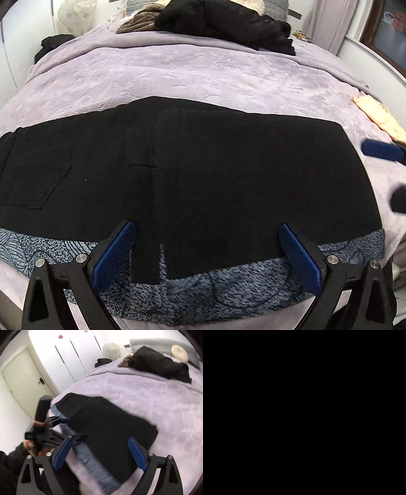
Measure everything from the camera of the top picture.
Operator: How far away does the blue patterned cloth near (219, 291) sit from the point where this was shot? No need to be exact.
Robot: 9 centimetres.
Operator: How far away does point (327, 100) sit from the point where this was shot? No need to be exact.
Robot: 29 centimetres.
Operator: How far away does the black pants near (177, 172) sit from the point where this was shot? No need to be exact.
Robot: 13 centimetres.
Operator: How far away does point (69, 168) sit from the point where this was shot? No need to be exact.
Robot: 13 centimetres.
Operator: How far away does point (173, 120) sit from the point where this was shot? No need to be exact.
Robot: 16 centimetres.
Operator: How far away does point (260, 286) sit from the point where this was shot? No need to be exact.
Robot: 9 centimetres.
